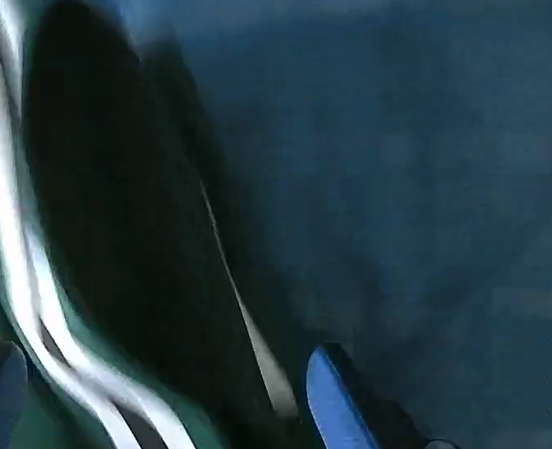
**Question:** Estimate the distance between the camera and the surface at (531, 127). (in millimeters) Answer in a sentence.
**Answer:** From the viewpoint of this photo, the surface at (531, 127) is 186 millimetres away.

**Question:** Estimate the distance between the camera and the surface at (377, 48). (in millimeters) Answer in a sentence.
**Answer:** From the viewpoint of this photo, the surface at (377, 48) is 200 millimetres away.

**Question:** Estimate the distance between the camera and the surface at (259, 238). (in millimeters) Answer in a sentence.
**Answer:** From the viewpoint of this photo, the surface at (259, 238) is 220 millimetres away.

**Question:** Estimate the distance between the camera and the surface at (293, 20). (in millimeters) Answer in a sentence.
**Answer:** From the viewpoint of this photo, the surface at (293, 20) is 208 millimetres away.

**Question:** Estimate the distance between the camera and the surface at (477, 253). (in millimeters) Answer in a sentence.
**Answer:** From the viewpoint of this photo, the surface at (477, 253) is 198 millimetres away.

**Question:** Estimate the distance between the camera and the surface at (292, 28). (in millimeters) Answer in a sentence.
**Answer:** From the viewpoint of this photo, the surface at (292, 28) is 208 millimetres away.

